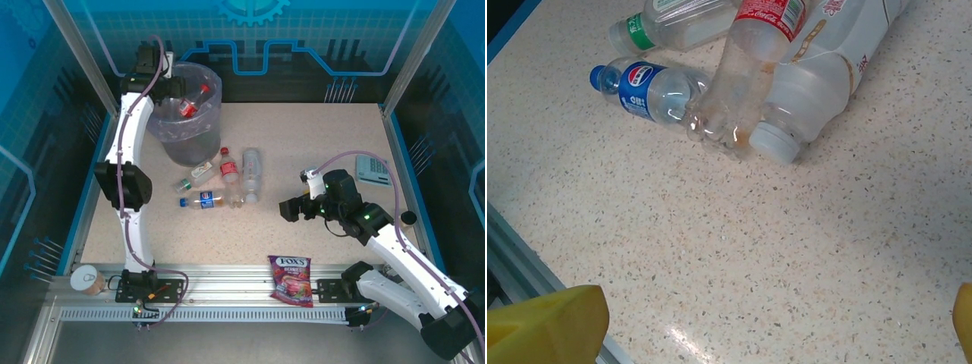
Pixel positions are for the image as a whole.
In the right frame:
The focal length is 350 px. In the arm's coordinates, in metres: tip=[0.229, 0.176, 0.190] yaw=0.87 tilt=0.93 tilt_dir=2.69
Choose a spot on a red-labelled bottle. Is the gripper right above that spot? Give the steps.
Red-labelled bottle: pixel (755, 43)
Where the gripper would land: (858, 320)
Gap right in the image ~ -0.062 m
Gap up in the image ~ 0.229 m
Image right, in the arm's axes = (cos(yaw), sin(yaw)) = (cos(0.87), sin(0.87)) = (0.645, 0.764)
Image up, in the arm's axes = (-sin(yaw), cos(yaw)) = (-0.764, 0.645)
Move = gap right * image right + gap up * image up = -0.062 * (0.645, 0.764) + 0.229 * (-0.764, 0.645) = (-0.215, 0.100) m
New position = tip + move = (0.229, 0.176) + (-0.215, 0.100) = (0.014, 0.276) m
Distance to move = sqrt((-0.215)**2 + 0.100**2) = 0.237 m
Lined up (within 0.02 m)? 0.237 >= 0.02, so no
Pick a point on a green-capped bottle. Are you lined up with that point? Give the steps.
Green-capped bottle: pixel (679, 3)
Where the gripper would land: (858, 320)
Gap right in the image ~ -0.143 m
Gap up in the image ~ 0.300 m
Image right, in the arm's axes = (cos(yaw), sin(yaw)) = (cos(0.87), sin(0.87)) = (0.645, 0.764)
Image up, in the arm's axes = (-sin(yaw), cos(yaw)) = (-0.764, 0.645)
Move = gap right * image right + gap up * image up = -0.143 * (0.645, 0.764) + 0.300 * (-0.764, 0.645) = (-0.321, 0.084) m
New position = tip + move = (0.229, 0.176) + (-0.321, 0.084) = (-0.092, 0.260) m
Distance to move = sqrt((-0.321)**2 + 0.084**2) = 0.332 m
Lined up (within 0.02 m)? 0.332 >= 0.02, so no
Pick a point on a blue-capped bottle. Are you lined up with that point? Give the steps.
Blue-capped bottle: pixel (648, 93)
Where the gripper would land: (858, 320)
Gap right in the image ~ -0.165 m
Gap up in the image ~ 0.193 m
Image right, in the arm's axes = (cos(yaw), sin(yaw)) = (cos(0.87), sin(0.87)) = (0.645, 0.764)
Image up, in the arm's axes = (-sin(yaw), cos(yaw)) = (-0.764, 0.645)
Move = gap right * image right + gap up * image up = -0.165 * (0.645, 0.764) + 0.193 * (-0.764, 0.645) = (-0.254, -0.002) m
New position = tip + move = (0.229, 0.176) + (-0.254, -0.002) = (-0.025, 0.174) m
Distance to move = sqrt((-0.254)**2 + (-0.002)**2) = 0.254 m
Lined up (within 0.02 m)? 0.254 >= 0.02, so no
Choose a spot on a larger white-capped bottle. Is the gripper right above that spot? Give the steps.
Larger white-capped bottle: pixel (831, 53)
Where the gripper would land: (858, 320)
Gap right in the image ~ 0.007 m, ignoring height (the point only appears left of the landing spot because of the viewpoint)
Gap up in the image ~ 0.186 m
Image right, in the arm's axes = (cos(yaw), sin(yaw)) = (cos(0.87), sin(0.87)) = (0.645, 0.764)
Image up, in the arm's axes = (-sin(yaw), cos(yaw)) = (-0.764, 0.645)
Move = gap right * image right + gap up * image up = 0.007 * (0.645, 0.764) + 0.186 * (-0.764, 0.645) = (-0.138, 0.125) m
New position = tip + move = (0.229, 0.176) + (-0.138, 0.125) = (0.091, 0.301) m
Distance to move = sqrt((-0.138)**2 + 0.125**2) = 0.186 m
Lined up (within 0.02 m)? 0.186 >= 0.02, so no
